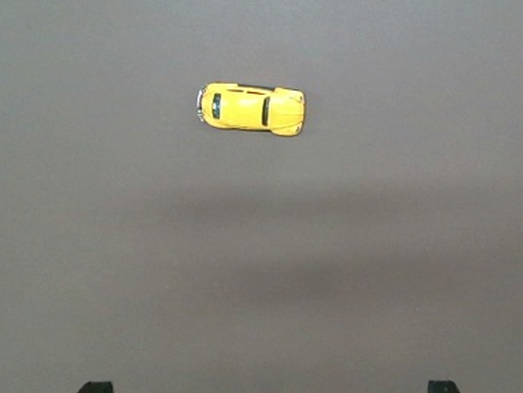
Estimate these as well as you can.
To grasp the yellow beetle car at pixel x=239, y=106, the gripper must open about 4.5 cm.
